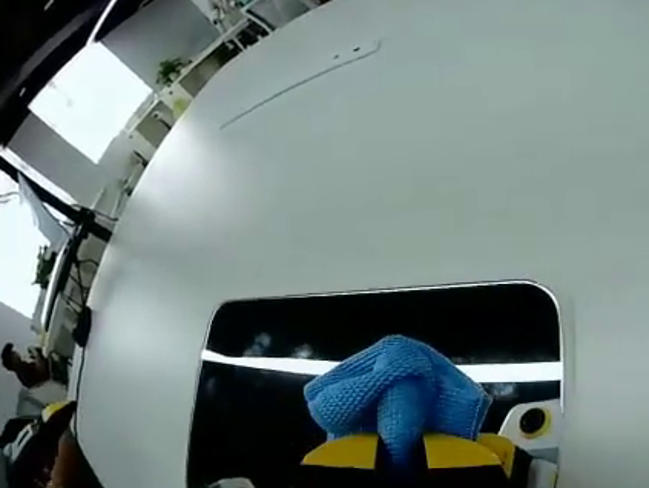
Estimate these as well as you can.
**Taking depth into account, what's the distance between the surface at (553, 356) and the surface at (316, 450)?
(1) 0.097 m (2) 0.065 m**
1

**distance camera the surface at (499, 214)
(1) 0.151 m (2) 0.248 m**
1

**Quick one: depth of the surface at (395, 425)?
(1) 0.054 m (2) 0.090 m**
2

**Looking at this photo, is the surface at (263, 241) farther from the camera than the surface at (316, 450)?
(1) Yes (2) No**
1

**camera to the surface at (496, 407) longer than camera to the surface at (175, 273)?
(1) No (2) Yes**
1

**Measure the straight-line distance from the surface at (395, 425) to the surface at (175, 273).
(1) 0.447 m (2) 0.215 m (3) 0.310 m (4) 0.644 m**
3

